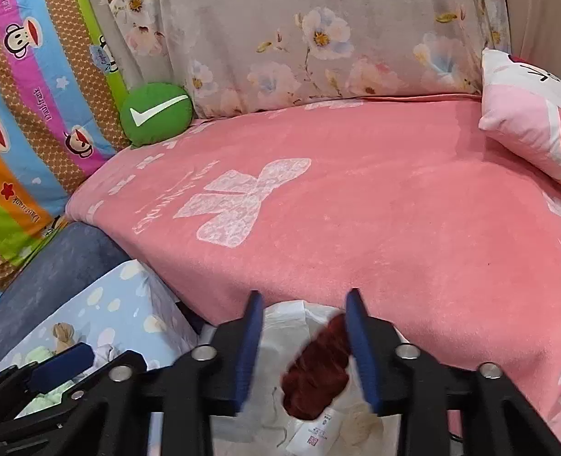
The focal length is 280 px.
> The spot at (189, 43): more than 0.38 m from the lens or not?
Yes
> distance from camera to the spot at (339, 23)? No need to be exact.
0.64 m
> Of the spot at (162, 239) and the spot at (487, 351), which one is farther from the camera?
The spot at (162, 239)
> Give the 3D distance separating the spot at (123, 77) and the spot at (162, 239). No need to be exact.
1.06 m
> quick check: the spot at (138, 289) or the spot at (123, 77) closer to cam?
The spot at (138, 289)
> What distance separates the spot at (100, 53) from the camera? No need to be exact.
0.91 m
> In the actual world, the spot at (138, 289) is how far from the spot at (487, 351)? No need to be exact.
0.56 m
